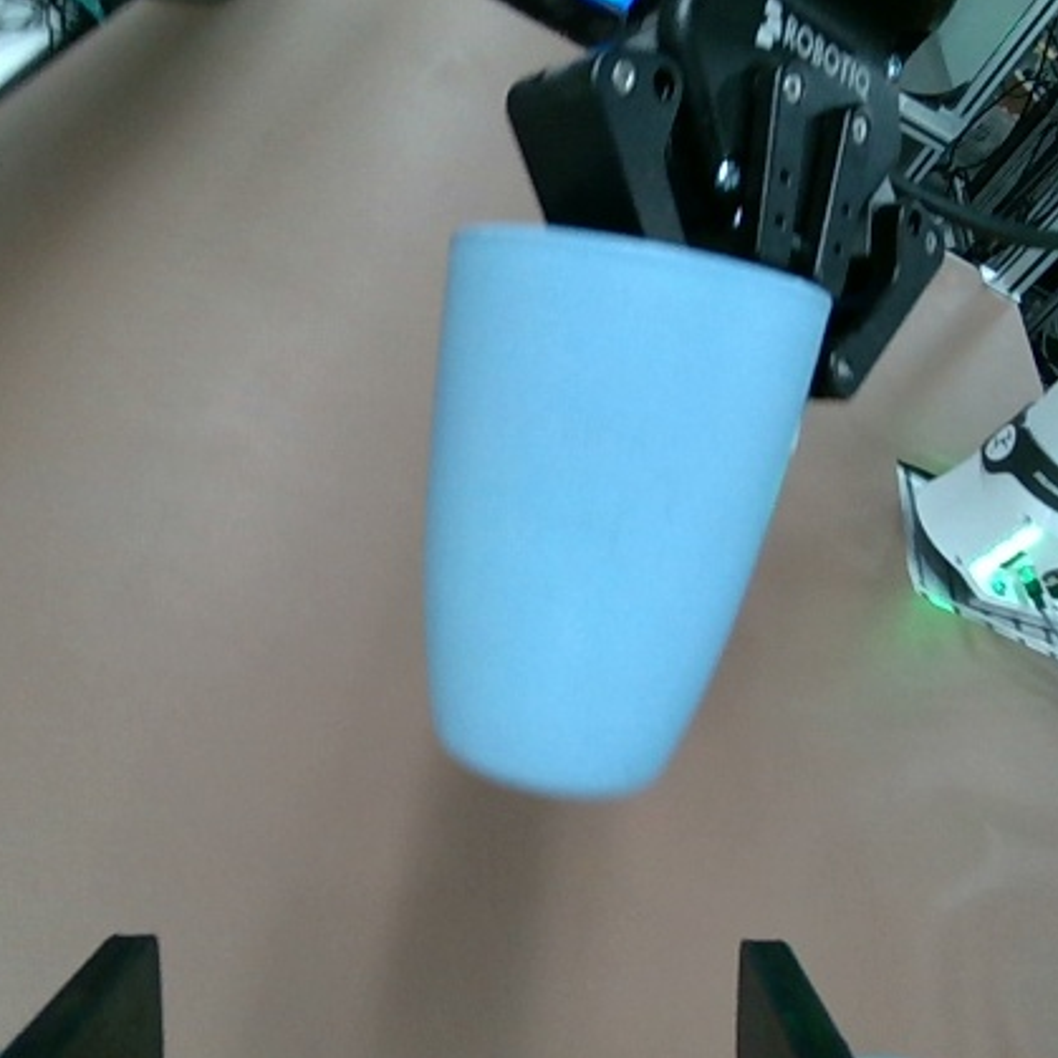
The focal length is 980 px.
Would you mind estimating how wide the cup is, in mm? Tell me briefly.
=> It's about 71mm across.
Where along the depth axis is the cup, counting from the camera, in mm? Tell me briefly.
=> Its depth is about 182mm.
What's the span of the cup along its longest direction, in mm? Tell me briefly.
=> I'd put the cup at 115mm.
